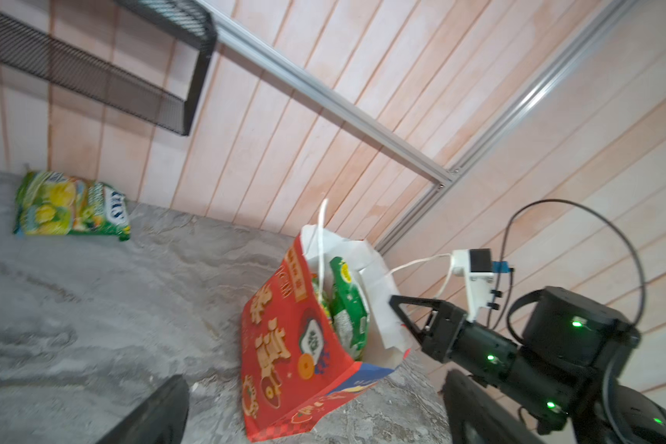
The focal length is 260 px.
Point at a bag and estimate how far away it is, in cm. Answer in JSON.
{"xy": [301, 376], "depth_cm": 30.7}
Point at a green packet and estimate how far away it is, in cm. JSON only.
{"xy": [64, 204], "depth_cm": 43.4}
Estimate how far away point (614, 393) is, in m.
0.23
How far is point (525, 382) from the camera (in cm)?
27.6
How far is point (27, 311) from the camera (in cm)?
34.5
